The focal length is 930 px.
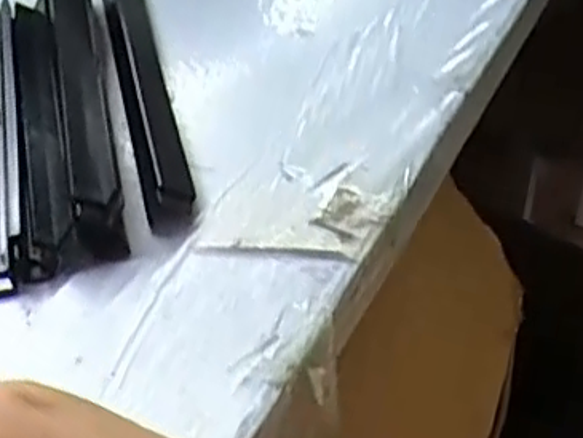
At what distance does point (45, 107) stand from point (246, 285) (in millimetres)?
145

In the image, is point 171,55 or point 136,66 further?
point 171,55

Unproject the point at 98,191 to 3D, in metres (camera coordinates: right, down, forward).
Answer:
(-0.082, -0.012, 0.389)

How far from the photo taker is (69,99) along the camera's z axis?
0.439m

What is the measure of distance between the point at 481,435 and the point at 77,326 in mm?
461

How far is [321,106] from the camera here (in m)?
0.458

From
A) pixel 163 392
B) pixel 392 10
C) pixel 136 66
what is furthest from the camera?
pixel 392 10

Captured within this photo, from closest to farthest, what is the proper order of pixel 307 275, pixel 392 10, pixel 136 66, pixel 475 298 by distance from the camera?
pixel 307 275, pixel 136 66, pixel 392 10, pixel 475 298

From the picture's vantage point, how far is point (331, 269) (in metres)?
0.374

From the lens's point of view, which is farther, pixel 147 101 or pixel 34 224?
pixel 147 101

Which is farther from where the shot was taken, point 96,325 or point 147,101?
point 147,101

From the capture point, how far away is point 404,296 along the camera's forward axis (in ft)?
2.085

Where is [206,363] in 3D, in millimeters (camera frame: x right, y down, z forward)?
(-31, 53, 341)

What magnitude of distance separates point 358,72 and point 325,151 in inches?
2.70

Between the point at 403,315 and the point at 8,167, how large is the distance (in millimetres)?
333

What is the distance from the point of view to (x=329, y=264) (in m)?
0.375

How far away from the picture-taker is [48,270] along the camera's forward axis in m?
0.377

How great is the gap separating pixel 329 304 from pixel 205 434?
7.3cm

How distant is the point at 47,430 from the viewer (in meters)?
0.214

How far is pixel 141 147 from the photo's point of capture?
16.82 inches

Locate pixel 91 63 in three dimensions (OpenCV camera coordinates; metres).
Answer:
(-0.102, -0.080, 0.467)

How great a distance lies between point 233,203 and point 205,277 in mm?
42

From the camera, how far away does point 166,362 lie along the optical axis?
1.127 ft
